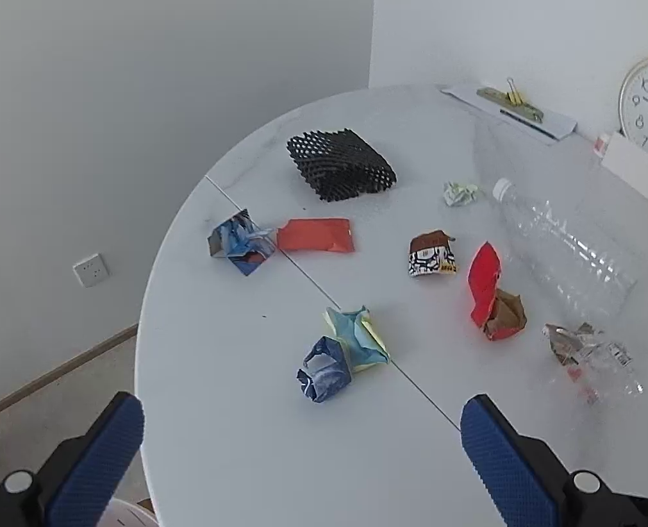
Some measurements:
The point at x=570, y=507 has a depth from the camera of 60mm.
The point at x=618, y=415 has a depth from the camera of 291mm.
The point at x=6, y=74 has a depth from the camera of 560mm.
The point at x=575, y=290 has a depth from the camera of 409mm.
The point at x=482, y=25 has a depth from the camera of 839mm.
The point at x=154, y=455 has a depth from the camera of 266mm.
